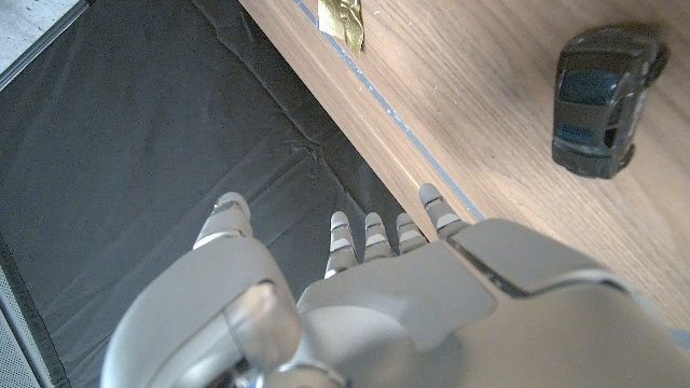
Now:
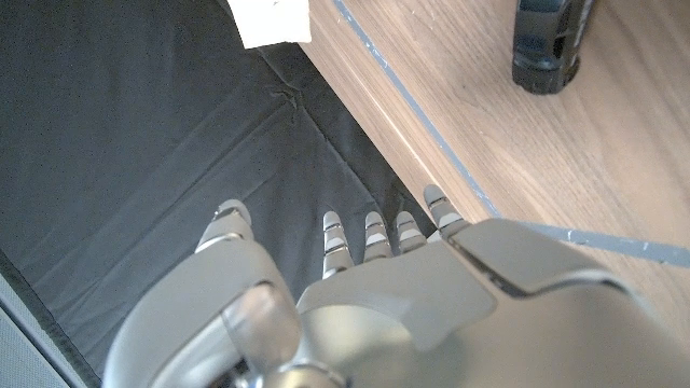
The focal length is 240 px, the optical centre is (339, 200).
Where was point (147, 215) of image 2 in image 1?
[168, 264]
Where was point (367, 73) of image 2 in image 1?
[387, 134]
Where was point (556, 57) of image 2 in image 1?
[608, 146]
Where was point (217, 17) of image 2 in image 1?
[248, 82]
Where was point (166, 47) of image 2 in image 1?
[202, 109]
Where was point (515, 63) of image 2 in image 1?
[556, 145]
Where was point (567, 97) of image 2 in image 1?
[622, 180]
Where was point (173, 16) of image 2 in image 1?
[210, 83]
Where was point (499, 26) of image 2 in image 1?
[532, 106]
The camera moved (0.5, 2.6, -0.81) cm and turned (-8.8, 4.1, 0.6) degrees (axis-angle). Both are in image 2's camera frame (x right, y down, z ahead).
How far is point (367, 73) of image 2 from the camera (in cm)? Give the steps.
Same point in image 1: (387, 134)
Lens distortion: small, but non-square pixels can throw off triangulation
Depth by eye ≈ 35.9 cm
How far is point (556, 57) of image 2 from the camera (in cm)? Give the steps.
Same point in image 1: (608, 146)
Lens distortion: small, but non-square pixels can throw off triangulation
Depth by eye ≈ 12.3 cm
